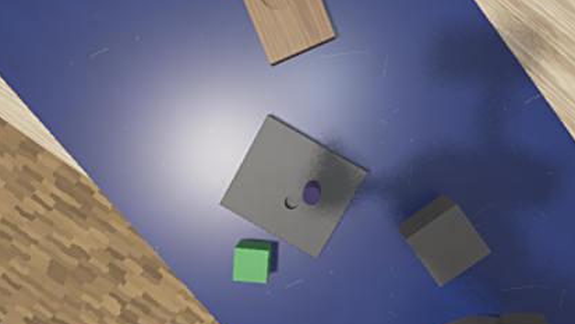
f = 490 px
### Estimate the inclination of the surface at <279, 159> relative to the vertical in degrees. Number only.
90

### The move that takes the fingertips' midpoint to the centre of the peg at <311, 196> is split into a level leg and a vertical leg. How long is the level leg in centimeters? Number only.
0.8

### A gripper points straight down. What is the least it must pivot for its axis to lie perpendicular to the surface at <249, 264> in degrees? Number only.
0

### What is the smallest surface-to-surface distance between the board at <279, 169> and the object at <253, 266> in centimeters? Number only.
0.8

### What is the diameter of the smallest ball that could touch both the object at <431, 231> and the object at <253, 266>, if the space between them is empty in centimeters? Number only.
9.7

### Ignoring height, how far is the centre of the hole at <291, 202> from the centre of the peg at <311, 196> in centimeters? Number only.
1.9

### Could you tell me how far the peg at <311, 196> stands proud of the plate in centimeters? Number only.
3.8

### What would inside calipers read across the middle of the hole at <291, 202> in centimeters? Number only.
1.0

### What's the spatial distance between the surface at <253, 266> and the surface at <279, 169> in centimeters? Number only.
7.4

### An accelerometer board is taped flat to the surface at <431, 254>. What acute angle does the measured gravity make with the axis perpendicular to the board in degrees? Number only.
0

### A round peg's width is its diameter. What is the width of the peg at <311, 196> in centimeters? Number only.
1.2

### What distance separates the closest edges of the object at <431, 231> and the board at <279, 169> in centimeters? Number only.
4.2

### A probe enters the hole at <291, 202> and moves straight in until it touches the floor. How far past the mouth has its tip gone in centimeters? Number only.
0.7

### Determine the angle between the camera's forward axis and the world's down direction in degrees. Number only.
7

